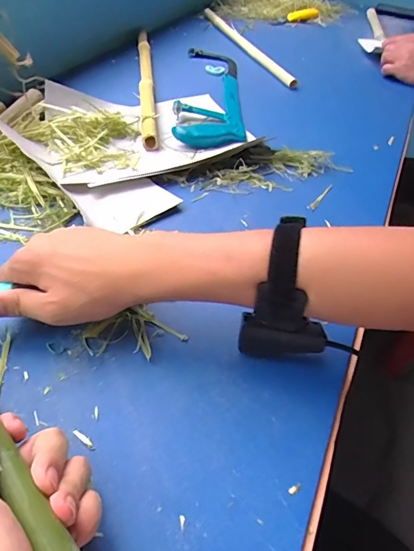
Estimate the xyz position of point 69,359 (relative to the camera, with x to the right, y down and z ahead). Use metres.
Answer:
(-0.114, 0.070, 0.361)

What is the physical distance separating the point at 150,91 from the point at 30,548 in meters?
0.665

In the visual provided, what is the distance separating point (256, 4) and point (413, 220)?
73.9cm

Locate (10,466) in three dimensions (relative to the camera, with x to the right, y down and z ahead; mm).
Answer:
(-108, 105, 239)

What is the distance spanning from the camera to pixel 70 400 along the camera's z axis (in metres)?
0.334

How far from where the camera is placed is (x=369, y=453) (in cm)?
118.4

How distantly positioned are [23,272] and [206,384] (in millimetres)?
172

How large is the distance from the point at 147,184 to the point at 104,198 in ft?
0.194

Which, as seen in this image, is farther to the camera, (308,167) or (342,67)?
(342,67)

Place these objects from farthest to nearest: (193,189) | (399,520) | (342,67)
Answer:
(399,520), (342,67), (193,189)

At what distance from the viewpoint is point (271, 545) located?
0.274 m

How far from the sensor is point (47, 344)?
14.44 inches

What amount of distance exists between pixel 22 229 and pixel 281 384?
1.037 ft

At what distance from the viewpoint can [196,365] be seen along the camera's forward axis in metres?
0.368

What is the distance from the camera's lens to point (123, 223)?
483 mm

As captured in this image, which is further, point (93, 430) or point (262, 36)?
point (262, 36)

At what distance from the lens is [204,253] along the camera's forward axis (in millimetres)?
329

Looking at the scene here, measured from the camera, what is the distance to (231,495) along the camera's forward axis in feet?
0.963

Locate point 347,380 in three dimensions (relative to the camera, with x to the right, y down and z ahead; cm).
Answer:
(11.9, 8.9, 36.6)

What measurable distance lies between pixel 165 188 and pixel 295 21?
0.827 metres

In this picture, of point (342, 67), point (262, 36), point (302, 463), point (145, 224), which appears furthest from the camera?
point (262, 36)

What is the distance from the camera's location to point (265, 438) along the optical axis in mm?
325
